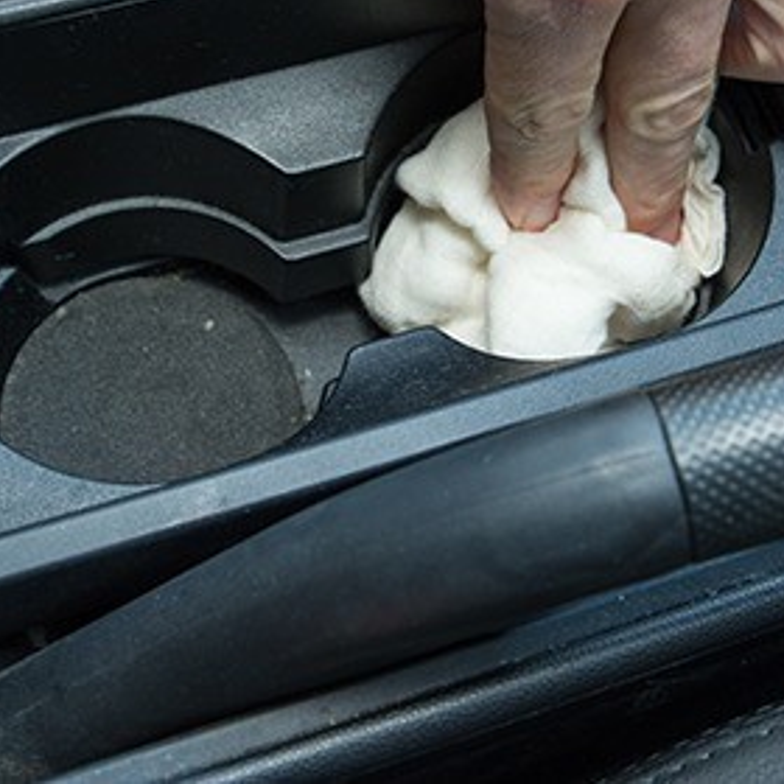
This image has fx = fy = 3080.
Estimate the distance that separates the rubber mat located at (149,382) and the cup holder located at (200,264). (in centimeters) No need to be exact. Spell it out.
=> three centimetres
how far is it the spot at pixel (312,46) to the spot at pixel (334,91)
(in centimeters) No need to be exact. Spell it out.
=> one centimetre
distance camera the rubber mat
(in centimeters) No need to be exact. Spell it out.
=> sixty-nine centimetres
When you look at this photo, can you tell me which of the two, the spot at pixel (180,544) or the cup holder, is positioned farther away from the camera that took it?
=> the cup holder
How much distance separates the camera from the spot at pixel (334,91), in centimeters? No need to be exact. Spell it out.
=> sixty-six centimetres
